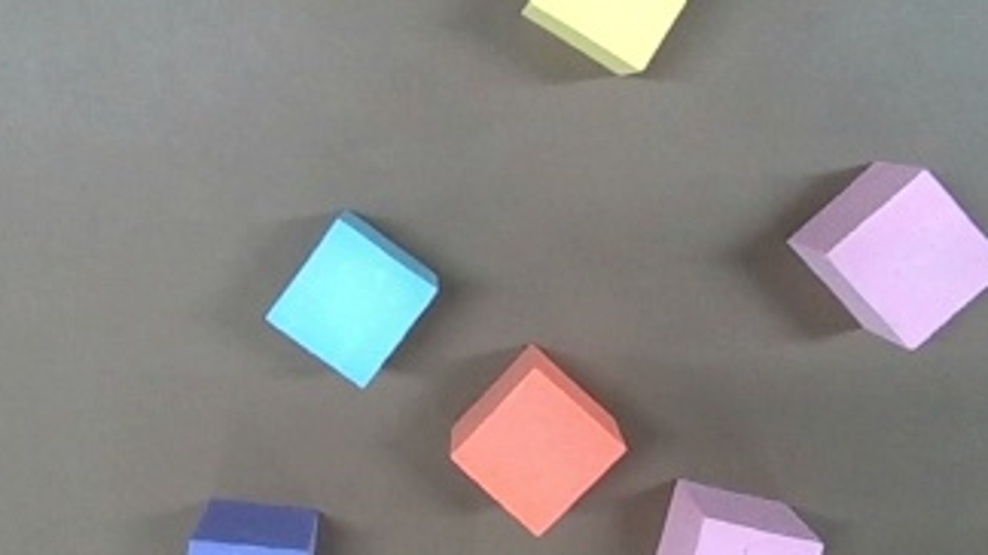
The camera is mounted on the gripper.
If you scatter-plot the objects' pixel coordinates on matplotlib's default y-up axes without inverting them, which of the pink cube near (888, 245) or the orange block near (538, 443) is plotted higher?
=> the orange block
If x-coordinates increased from the right edge toward the left edge, would the pink cube near (888, 245) have a lower x-coordinate than the orange block near (538, 443)?
=> yes
If this image were mirrored top-to-bottom, would the orange block near (538, 443) then be to the left or right of the blue block near (361, 291)?
=> right
If the camera were pointing due south, would the blue block near (361, 291) be east or west of the pink cube near (888, 245)?
=> east
